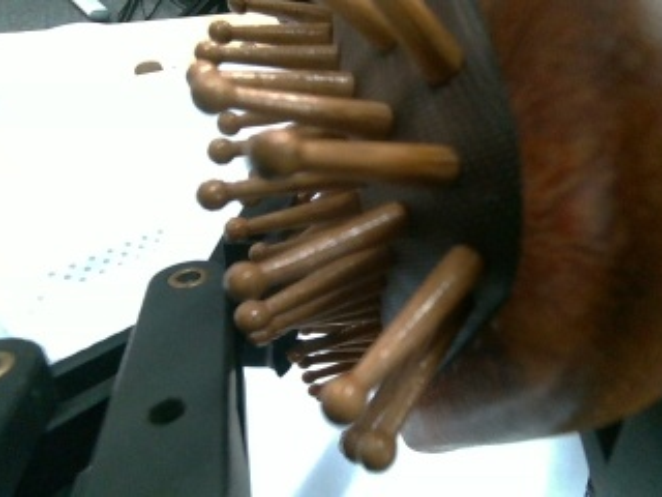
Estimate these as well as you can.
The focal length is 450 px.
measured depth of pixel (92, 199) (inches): 12.3
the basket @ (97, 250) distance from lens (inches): Basket not found
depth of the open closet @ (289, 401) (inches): Not visible
